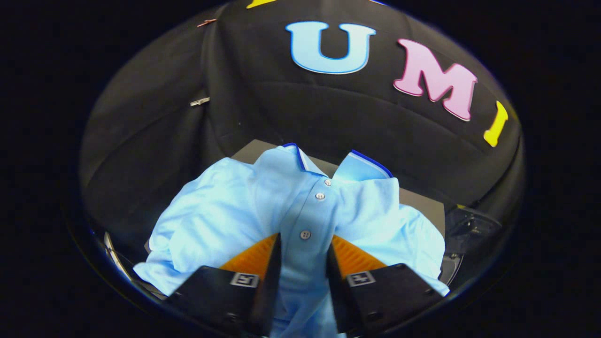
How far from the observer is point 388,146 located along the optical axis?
0.59m

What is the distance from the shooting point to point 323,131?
25.75 inches

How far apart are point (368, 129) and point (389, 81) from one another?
0.26m

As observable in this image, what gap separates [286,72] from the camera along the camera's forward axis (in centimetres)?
48.8

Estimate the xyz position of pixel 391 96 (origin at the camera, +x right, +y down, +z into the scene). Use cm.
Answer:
(32.9, -32.8, 43.0)

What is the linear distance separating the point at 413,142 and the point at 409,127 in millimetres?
83

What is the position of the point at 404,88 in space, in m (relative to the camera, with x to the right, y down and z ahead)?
(0.366, -0.354, 0.377)

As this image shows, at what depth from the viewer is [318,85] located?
1.637 feet

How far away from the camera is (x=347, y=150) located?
68.3cm

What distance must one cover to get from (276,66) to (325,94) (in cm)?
25.6

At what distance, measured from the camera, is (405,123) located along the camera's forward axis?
486mm

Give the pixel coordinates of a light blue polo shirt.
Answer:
(220, 220)

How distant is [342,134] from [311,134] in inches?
5.85

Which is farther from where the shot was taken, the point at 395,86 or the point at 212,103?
the point at 212,103

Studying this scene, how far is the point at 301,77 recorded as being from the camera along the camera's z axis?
0.49 m

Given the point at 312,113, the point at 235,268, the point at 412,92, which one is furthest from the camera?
the point at 312,113

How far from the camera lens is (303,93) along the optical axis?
54.6 centimetres

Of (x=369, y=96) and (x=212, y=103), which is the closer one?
(x=369, y=96)
